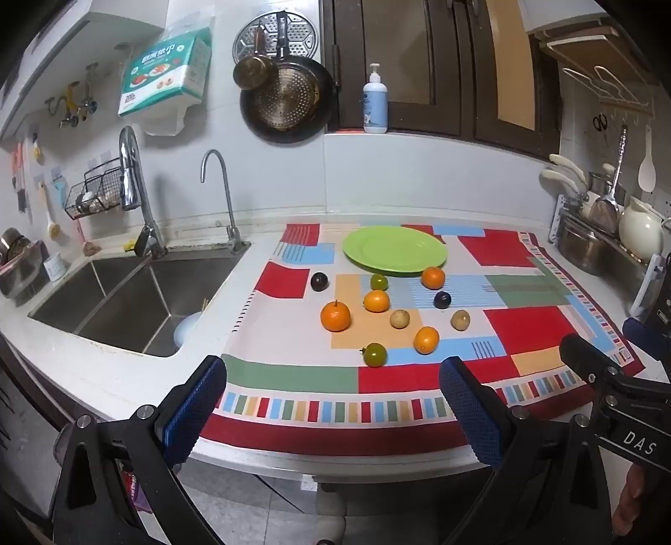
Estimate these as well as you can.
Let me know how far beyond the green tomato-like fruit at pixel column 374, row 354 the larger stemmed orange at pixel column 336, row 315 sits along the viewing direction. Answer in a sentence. The range offset of the larger stemmed orange at pixel column 336, row 315 beyond the green tomato-like fruit at pixel column 374, row 354 is 4.7 centimeters.
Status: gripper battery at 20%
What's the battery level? 20%
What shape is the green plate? It is round.
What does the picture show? A kitchen counter with a sink and a colourful cloth holding a green plate and scattered small fruits, with two black gripper arms in front.
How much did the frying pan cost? Can't tell from the photo.
